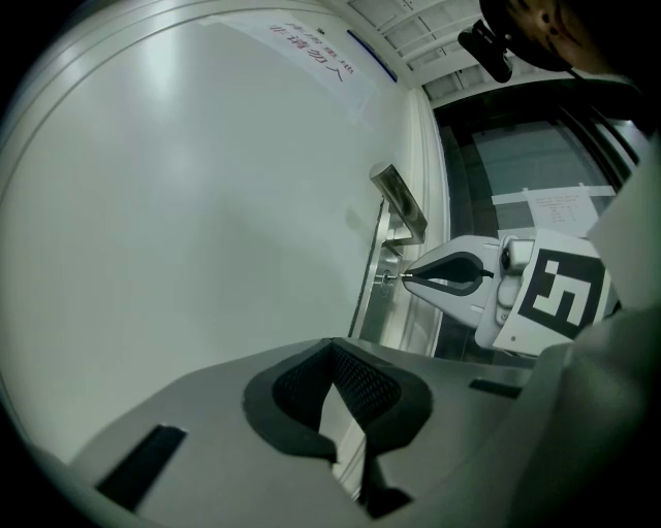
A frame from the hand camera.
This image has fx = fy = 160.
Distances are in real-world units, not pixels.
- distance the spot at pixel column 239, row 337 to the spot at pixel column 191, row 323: 39 millimetres
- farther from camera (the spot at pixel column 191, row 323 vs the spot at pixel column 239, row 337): the spot at pixel column 239, row 337
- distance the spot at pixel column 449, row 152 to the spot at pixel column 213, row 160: 922 millimetres
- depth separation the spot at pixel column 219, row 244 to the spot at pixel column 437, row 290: 49 millimetres
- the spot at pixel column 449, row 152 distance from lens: 546 millimetres
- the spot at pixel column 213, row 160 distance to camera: 92 millimetres
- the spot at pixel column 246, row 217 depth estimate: 114 millimetres
